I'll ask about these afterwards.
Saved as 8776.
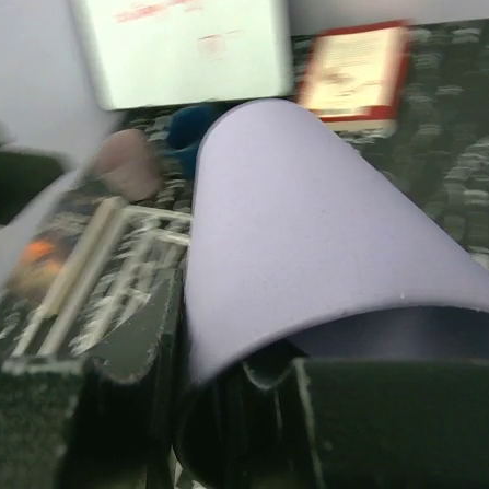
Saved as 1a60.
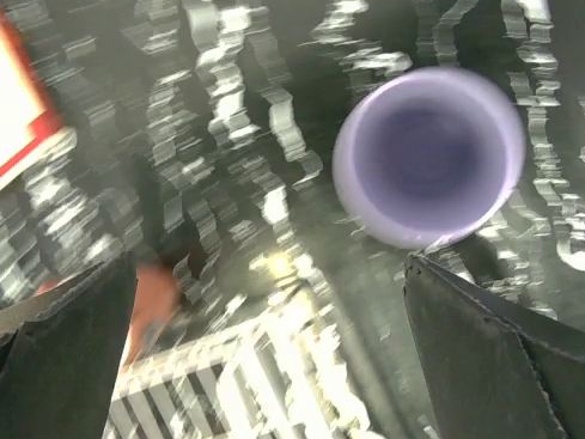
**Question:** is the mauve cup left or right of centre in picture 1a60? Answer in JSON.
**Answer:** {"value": "right"}

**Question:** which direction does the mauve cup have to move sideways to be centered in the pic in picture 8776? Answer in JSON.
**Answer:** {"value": "right"}

